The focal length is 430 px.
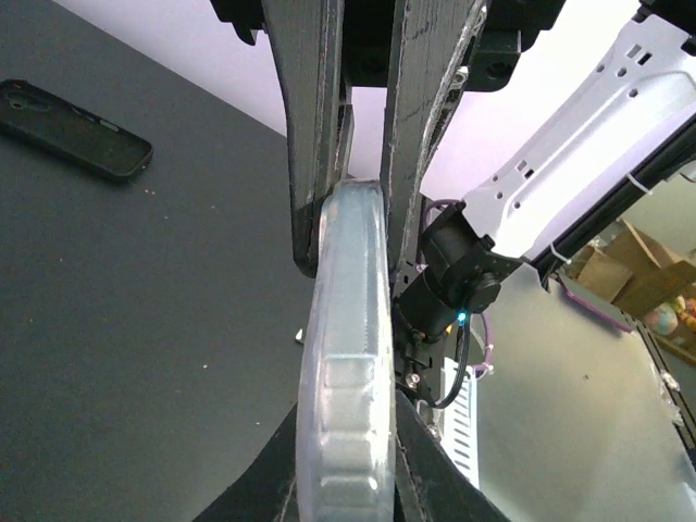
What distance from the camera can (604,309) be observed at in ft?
2.524

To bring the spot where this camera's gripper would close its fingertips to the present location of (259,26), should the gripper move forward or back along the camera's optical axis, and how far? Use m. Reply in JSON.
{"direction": "forward", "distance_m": 0.047}

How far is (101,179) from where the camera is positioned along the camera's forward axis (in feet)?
1.344

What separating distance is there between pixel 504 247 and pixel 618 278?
2823 millimetres

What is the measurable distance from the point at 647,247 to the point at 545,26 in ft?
10.194

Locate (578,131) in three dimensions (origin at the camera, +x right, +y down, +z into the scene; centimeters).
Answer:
(17.4, -10.1, 32.2)

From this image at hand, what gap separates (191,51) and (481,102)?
450 mm

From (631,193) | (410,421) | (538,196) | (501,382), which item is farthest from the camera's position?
(631,193)

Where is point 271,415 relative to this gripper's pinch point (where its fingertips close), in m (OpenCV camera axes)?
(-0.062, 0.086, 0.239)

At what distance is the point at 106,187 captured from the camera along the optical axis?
40.6 cm

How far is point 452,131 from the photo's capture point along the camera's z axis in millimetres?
666

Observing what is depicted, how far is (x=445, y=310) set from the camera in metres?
0.431

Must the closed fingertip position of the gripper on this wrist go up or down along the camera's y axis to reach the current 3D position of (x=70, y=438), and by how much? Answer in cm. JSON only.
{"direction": "down", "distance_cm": 7.4}

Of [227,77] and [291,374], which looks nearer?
[291,374]

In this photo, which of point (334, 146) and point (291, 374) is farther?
point (291, 374)

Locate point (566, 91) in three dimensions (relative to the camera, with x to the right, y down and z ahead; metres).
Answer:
(0.311, -0.247, 0.607)

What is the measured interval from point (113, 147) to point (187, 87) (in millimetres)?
205

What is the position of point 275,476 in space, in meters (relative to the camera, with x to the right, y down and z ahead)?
(-0.010, 0.029, 0.059)

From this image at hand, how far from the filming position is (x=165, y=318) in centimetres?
34.6

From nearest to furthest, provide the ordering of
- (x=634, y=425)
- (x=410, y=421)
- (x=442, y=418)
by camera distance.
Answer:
(x=410, y=421) → (x=442, y=418) → (x=634, y=425)

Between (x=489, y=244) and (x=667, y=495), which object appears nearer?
(x=489, y=244)

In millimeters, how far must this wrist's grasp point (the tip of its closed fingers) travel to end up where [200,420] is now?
249

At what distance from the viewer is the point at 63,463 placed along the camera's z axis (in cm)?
25.0

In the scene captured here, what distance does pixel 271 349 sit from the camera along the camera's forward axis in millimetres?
377

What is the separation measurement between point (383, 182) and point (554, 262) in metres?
0.733

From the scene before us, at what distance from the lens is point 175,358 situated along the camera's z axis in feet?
1.074

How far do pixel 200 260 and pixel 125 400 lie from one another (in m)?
0.150
